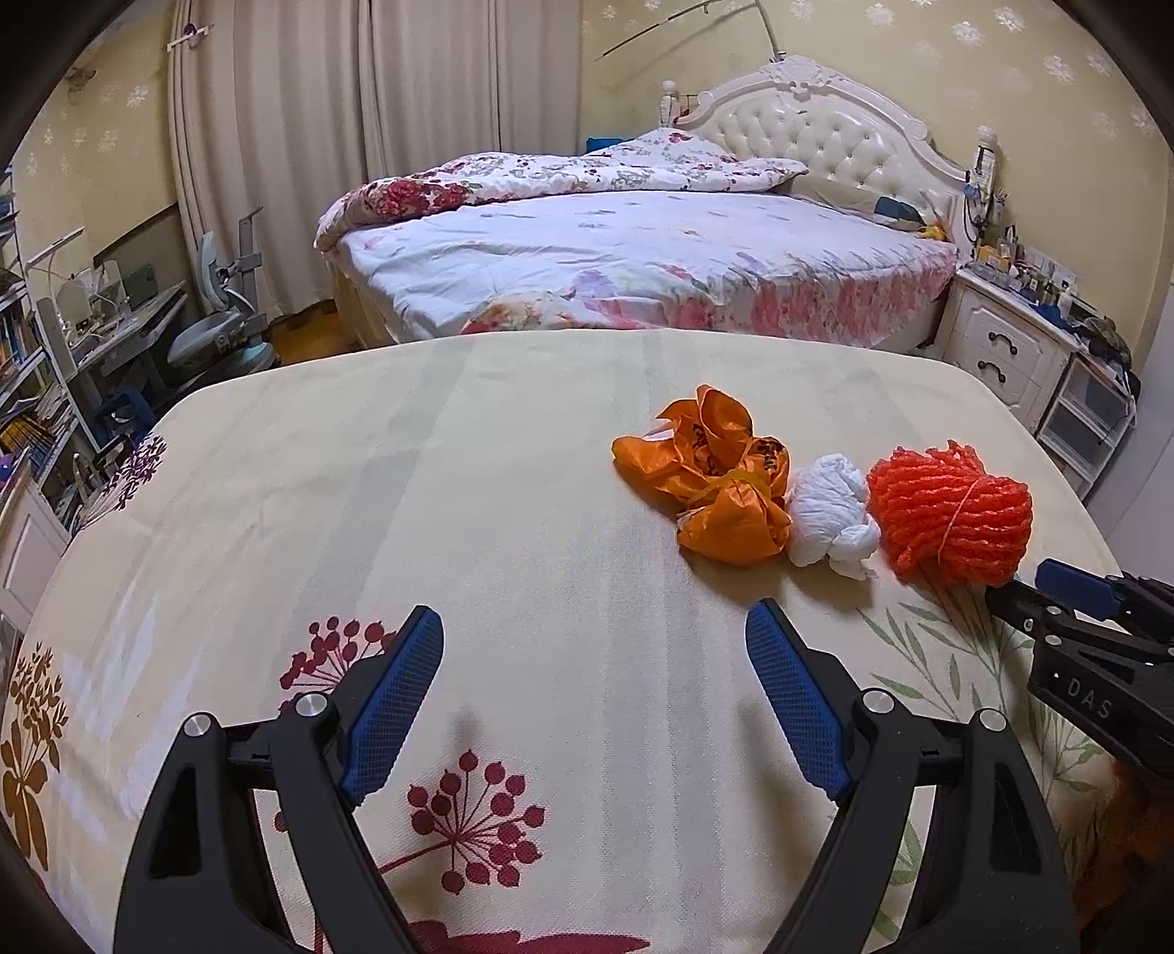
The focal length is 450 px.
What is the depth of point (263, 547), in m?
0.171
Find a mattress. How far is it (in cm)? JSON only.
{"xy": [299, 505], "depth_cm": 19.0}
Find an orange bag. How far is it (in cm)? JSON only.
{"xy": [703, 445], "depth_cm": 17.4}
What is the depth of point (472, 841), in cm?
9.6
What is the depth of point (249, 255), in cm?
134.6
